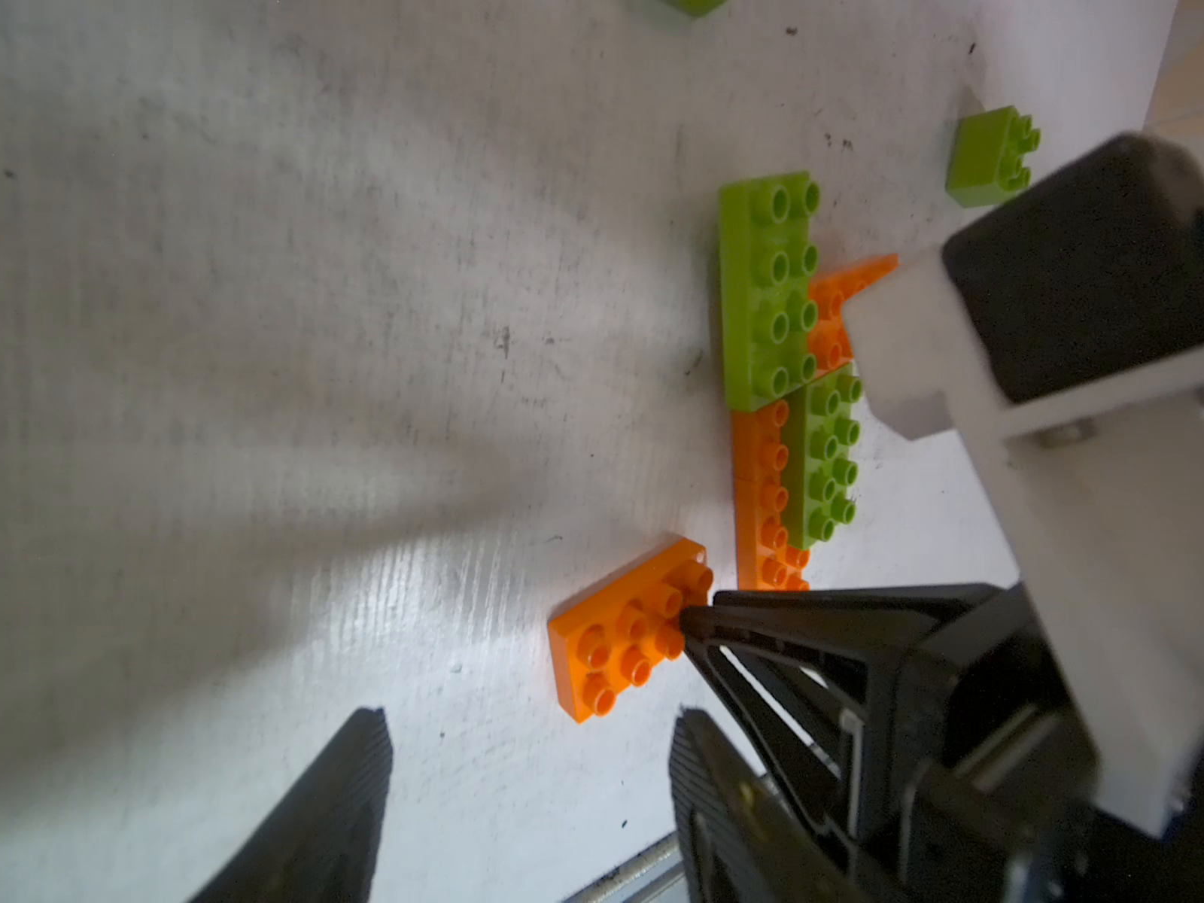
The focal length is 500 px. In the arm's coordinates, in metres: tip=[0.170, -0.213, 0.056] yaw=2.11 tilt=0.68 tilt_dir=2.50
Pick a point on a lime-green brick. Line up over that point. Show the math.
Lime-green brick: pixel (767, 252)
Spot straight below the gripper: (428, 628)
Offset right in the image: about 0.098 m
Offset up in the image: about 0.089 m
Image right, in the arm's axes = (cos(yaw), sin(yaw)) = (cos(2.11), sin(2.11)) = (-0.513, 0.858)
Image up, in the arm's axes = (-sin(yaw), cos(yaw)) = (-0.858, -0.513)
Move = offset right * image right + offset up * image up = 0.098 * (-0.513, 0.858) + 0.089 * (-0.858, -0.513) = (-0.127, 0.038) m
New position = tip + move = (0.170, -0.213) + (-0.127, 0.038) = (0.043, -0.175) m
Length of the move = sqrt((-0.127)^2 + 0.038^2) = 0.133 m
Already lined up (within 0.02 m)? 0.133 >= 0.02, so no
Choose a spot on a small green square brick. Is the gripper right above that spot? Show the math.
Small green square brick: pixel (817, 478)
Spot straight below the gripper: (428, 628)
Offset right in the image: about 0.147 m
Offset up in the image: about 0.017 m
Image right, in the arm's axes = (cos(yaw), sin(yaw)) = (cos(2.11), sin(2.11)) = (-0.513, 0.858)
Image up, in the arm's axes = (-sin(yaw), cos(yaw)) = (-0.858, -0.513)
Move = offset right * image right + offset up * image up = 0.147 * (-0.513, 0.858) + 0.017 * (-0.858, -0.513) = (-0.090, 0.117) m
New position = tip + move = (0.170, -0.213) + (-0.090, 0.117) = (0.080, -0.096) m
Length of the move = sqrt((-0.090)^2 + 0.117^2) = 0.148 m
Lined up (within 0.02 m)? 0.148 >= 0.02, so no
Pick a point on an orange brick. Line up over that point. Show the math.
Orange brick: pixel (617, 634)
Spot straight below the gripper: (428, 628)
Offset right in the image: about 0.058 m
Offset up in the image: about -0.018 m
Image right, in the arm's axes = (cos(yaw), sin(yaw)) = (cos(2.11), sin(2.11)) = (-0.513, 0.858)
Image up, in the arm's axes = (-sin(yaw), cos(yaw)) = (-0.858, -0.513)
Move = offset right * image right + offset up * image up = 0.058 * (-0.513, 0.858) + (-0.018) * (-0.858, -0.513) = (-0.014, 0.059) m
New position = tip + move = (0.170, -0.213) + (-0.014, 0.059) = (0.156, -0.154) m
Length of the move = sqrt((-0.014)^2 + 0.059^2) = 0.061 m
Already lined up (within 0.02 m)? 0.061 >= 0.02, so no
